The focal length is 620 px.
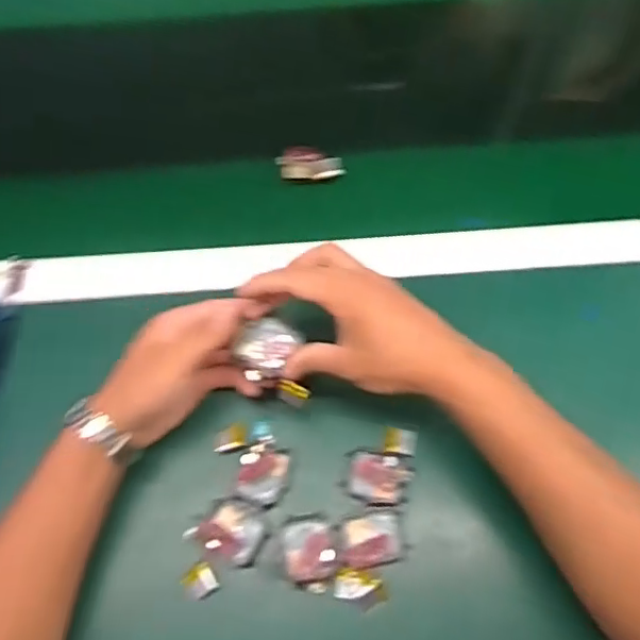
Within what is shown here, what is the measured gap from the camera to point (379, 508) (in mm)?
447

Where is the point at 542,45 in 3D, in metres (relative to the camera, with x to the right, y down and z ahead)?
(0.355, -0.438, 0.987)

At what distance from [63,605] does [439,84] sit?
3.963ft

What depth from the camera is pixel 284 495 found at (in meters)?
0.46

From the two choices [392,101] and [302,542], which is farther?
[392,101]

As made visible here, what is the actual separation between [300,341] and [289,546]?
14.6 centimetres

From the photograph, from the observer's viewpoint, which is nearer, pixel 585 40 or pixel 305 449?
pixel 305 449

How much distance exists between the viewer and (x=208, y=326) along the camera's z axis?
1.419 ft

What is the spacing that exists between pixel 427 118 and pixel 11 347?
108.3 cm

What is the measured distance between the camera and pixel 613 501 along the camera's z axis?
1.190 ft

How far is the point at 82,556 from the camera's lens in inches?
16.37

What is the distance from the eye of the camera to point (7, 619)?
1.256 feet

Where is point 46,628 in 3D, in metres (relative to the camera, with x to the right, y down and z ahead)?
(-0.175, 0.198, 0.396)

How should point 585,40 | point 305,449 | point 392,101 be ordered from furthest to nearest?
1. point 392,101
2. point 585,40
3. point 305,449

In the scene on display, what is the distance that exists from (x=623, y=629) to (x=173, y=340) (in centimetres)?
33.3

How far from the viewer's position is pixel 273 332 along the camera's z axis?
444 mm

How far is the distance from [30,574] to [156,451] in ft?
0.36

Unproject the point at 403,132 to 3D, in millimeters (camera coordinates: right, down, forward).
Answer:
(185, -416, 1373)

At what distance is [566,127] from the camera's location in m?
1.20

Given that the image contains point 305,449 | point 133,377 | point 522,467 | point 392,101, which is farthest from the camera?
point 392,101

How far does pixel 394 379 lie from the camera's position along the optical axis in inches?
15.75

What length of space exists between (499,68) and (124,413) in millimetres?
1089

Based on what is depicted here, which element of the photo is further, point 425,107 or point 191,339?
point 425,107
